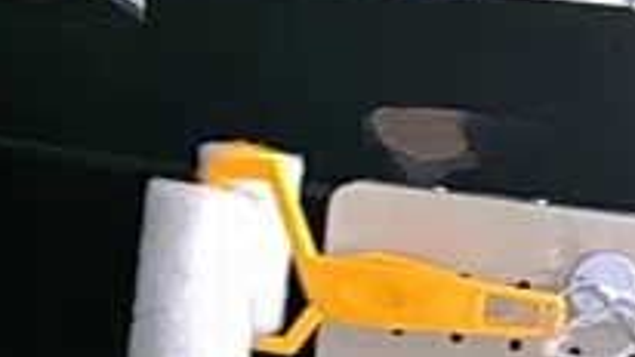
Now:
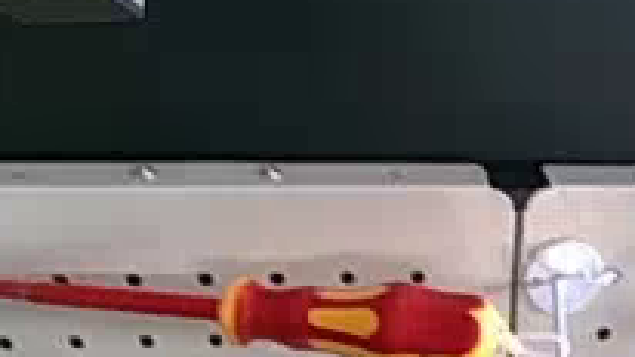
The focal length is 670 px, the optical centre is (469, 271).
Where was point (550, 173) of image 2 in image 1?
out of view
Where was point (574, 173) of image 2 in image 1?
out of view
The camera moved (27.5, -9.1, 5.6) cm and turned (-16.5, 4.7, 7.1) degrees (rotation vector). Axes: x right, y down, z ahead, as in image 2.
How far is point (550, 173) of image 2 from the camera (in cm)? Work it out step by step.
Same point in image 1: out of view, so can't triangulate
Depth by eye ≈ 27.7 cm
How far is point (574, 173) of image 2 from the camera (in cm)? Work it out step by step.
Same point in image 1: out of view, so can't triangulate
Depth by eye ≈ 27.7 cm
